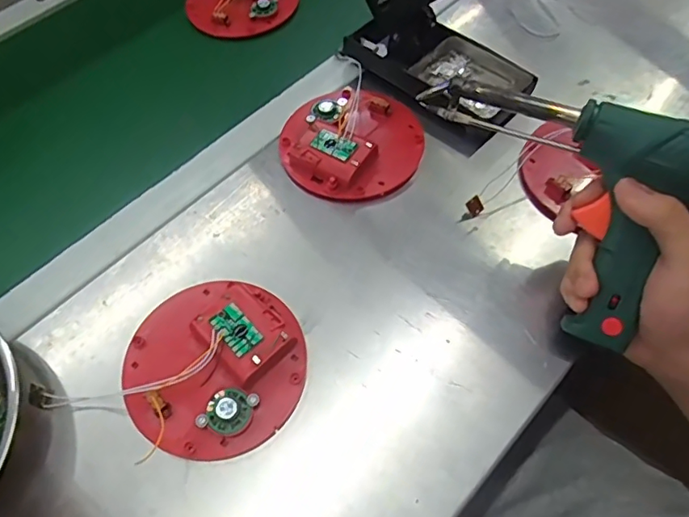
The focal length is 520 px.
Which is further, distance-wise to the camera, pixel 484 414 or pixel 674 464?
pixel 674 464

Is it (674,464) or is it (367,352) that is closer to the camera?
(367,352)

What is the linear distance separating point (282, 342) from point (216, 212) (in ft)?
0.458

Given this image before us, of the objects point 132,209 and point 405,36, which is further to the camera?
point 405,36

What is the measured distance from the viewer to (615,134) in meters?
0.316

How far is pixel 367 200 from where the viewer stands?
42.4 cm

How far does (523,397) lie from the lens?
352 mm

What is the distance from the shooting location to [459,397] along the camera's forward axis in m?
0.345

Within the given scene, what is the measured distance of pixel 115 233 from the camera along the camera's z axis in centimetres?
42.3

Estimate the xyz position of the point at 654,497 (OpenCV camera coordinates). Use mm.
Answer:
(264, 204, 462)

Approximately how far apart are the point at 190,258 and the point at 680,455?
1.584 ft

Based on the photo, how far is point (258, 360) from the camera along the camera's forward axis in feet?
1.097

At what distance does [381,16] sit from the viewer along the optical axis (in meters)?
0.485

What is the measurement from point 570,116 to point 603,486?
0.317 metres

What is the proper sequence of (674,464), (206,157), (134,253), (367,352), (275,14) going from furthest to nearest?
(275,14), (674,464), (206,157), (134,253), (367,352)

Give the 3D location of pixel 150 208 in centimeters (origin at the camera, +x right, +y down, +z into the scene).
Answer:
(-16.6, -4.2, 44.0)

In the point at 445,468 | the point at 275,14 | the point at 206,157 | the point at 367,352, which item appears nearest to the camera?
the point at 445,468

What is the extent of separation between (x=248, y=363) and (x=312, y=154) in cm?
18.3

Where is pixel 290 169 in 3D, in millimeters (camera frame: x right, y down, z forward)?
(-46, -76, 443)

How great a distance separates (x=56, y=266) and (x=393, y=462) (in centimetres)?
29.8

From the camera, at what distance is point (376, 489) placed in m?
0.315

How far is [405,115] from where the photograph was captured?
471 millimetres

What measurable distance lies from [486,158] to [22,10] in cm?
56.4
